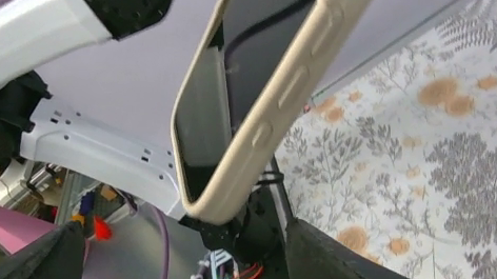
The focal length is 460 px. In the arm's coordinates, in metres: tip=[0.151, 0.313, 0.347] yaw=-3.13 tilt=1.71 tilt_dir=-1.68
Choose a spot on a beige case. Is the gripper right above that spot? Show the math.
Beige case: pixel (289, 96)
Going straight down, the gripper lands: below the picture
Gap right in the picture ≈ 0.055 m
Gap up in the picture ≈ -0.012 m (as if seen from straight overhead; perspective puts the point's pixel above the landing spot)
Picture right, in the arm's axes = (cos(yaw), sin(yaw)) = (cos(-3.13), sin(-3.13)) = (-1.000, -0.012)
Picture up, in the arm's axes = (-sin(yaw), cos(yaw)) = (0.012, -1.000)
Move = gap right × picture right + gap up × picture up = 0.055 × (-1.000, -0.012) + (-0.012) × (0.012, -1.000) = (-0.055, 0.011) m
Target = tip + move = (0.151, 0.313) + (-0.055, 0.011) = (0.096, 0.324) m
Distance to move = √((-0.055)² + 0.011²) = 0.056 m
Lined up (within 0.02 m)? 0.056 ≥ 0.02, so no
